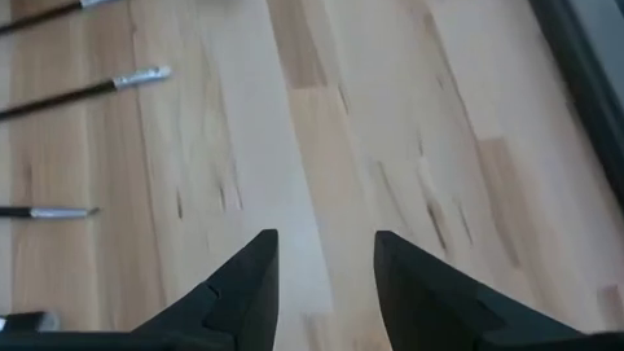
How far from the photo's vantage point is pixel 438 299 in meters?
0.071

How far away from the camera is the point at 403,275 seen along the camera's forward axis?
86mm

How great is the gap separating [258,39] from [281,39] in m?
0.017

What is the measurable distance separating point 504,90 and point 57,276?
12.89 inches

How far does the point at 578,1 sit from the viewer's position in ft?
1.168

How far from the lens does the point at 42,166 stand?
0.236 metres

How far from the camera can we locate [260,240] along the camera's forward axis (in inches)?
3.88

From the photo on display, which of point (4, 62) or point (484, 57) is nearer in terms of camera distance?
point (4, 62)

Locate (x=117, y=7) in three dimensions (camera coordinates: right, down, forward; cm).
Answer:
(-13.4, -11.6, 27.8)

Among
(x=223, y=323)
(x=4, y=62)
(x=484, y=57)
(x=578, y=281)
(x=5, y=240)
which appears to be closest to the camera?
(x=223, y=323)

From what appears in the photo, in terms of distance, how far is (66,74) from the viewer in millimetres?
256

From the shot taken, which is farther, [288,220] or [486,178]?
[486,178]

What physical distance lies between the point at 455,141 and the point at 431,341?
0.248m

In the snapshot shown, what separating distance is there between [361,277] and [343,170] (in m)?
0.069

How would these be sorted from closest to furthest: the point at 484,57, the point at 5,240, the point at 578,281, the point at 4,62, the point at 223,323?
the point at 223,323
the point at 5,240
the point at 4,62
the point at 578,281
the point at 484,57

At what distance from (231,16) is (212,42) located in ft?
0.085

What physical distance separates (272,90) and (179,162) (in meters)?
0.080

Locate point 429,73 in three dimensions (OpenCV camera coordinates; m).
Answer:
(0.087, -0.076, 0.317)

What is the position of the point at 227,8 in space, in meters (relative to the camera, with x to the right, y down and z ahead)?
(-0.061, -0.120, 0.297)

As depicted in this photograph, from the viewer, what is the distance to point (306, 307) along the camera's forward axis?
244mm

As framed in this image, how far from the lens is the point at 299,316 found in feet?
0.795

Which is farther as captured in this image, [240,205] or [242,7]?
[242,7]

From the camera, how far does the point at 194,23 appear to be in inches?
11.32
